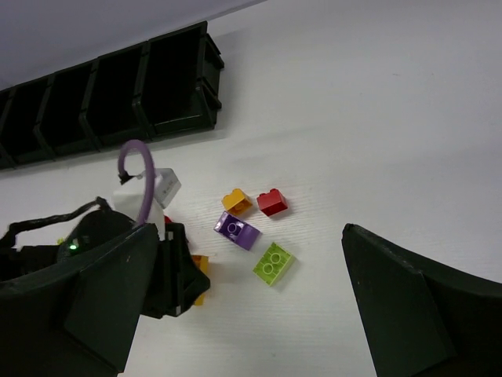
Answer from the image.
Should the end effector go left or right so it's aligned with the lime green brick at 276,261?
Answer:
That's right.
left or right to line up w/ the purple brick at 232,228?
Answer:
Left, judging by the image.
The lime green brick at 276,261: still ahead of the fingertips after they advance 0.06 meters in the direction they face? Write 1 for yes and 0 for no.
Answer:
1
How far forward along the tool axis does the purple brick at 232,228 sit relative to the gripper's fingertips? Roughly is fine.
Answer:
Close to 16 centimeters.
